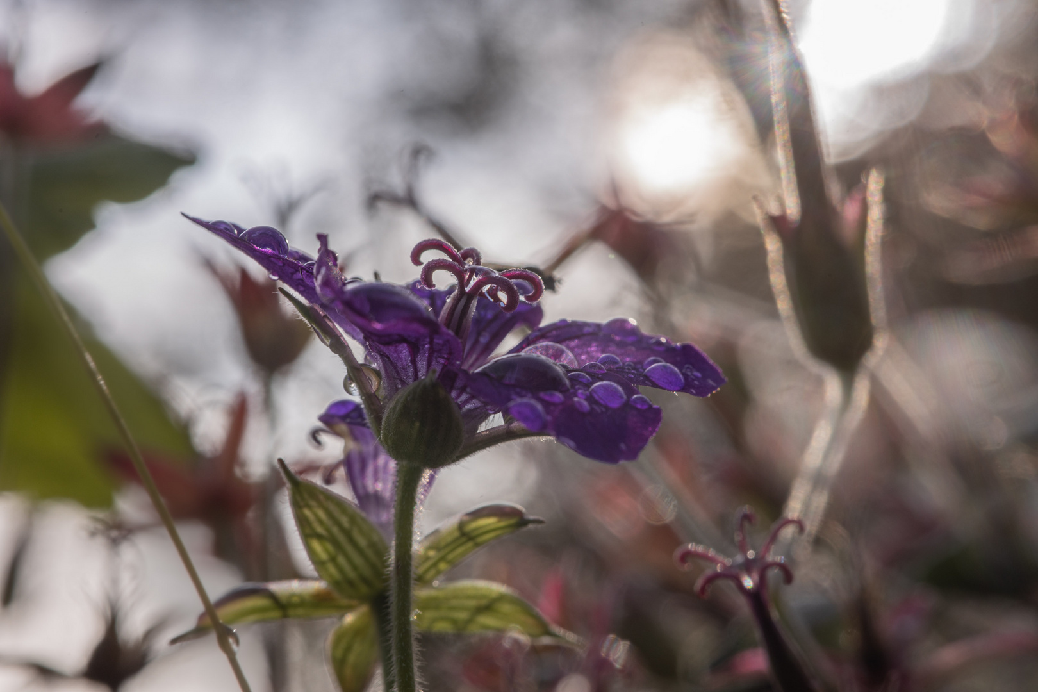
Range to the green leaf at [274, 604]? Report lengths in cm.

roughly 7.5 centimeters

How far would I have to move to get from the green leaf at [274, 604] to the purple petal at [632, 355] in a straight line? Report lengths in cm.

roughly 2.8 centimeters

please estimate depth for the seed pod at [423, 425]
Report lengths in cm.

roughly 6.6 centimeters

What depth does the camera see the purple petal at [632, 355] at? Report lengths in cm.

roughly 7.6 centimeters

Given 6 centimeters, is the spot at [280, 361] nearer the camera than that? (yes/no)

no

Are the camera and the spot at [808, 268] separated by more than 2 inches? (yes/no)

yes

